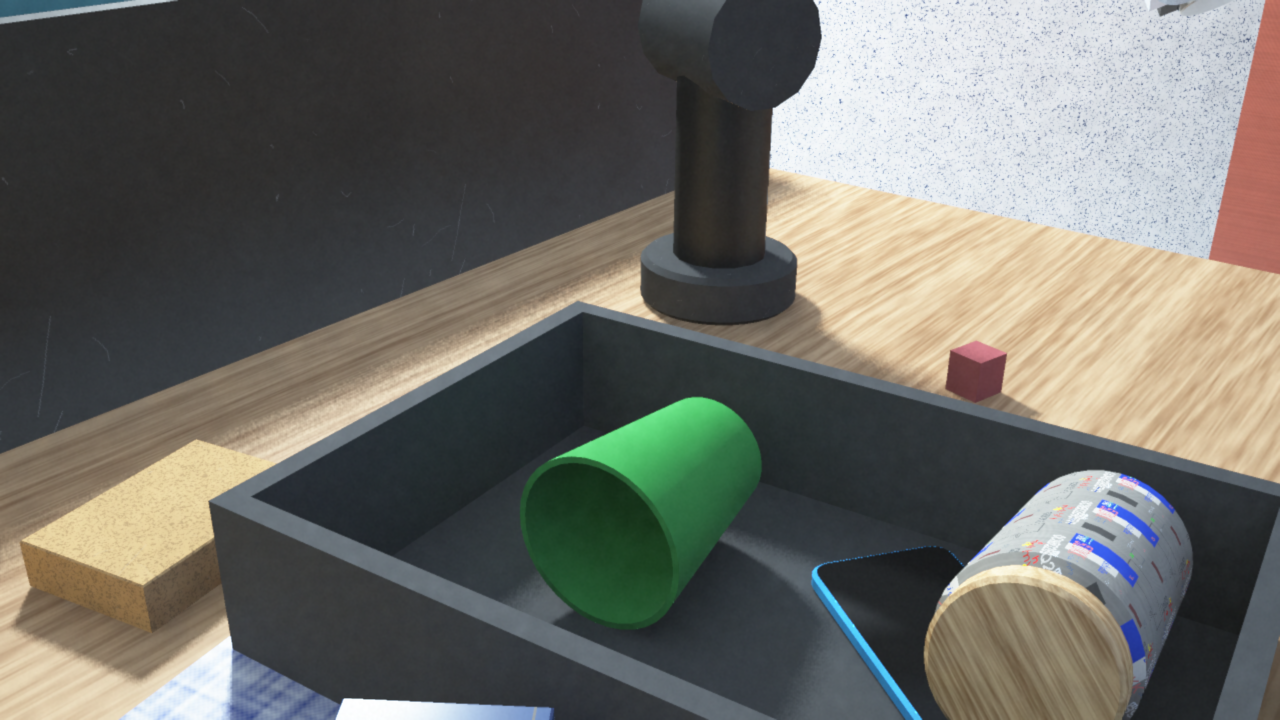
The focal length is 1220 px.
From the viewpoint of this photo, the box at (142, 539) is 56.0 cm away.
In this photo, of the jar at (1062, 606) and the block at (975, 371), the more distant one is the block.
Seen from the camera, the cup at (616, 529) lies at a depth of 58.2 cm.
